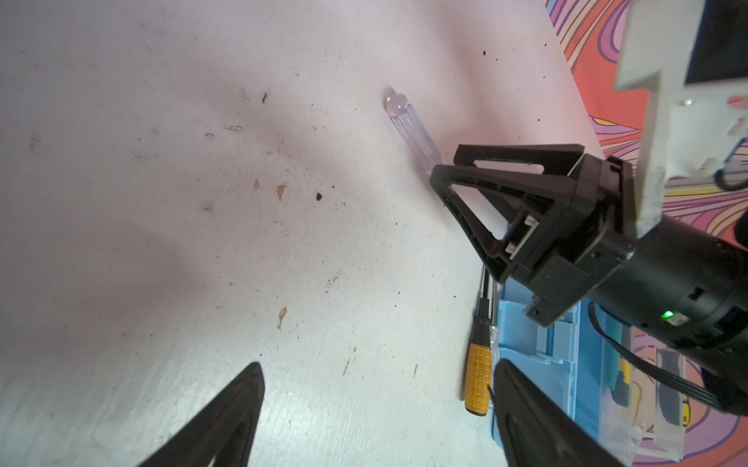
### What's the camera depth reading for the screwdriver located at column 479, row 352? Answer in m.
About 0.245 m from the camera.

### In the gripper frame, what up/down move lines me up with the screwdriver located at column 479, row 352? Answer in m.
Go 0.119 m down.

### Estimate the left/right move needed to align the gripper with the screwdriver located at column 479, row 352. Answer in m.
Approximately 0.098 m right.

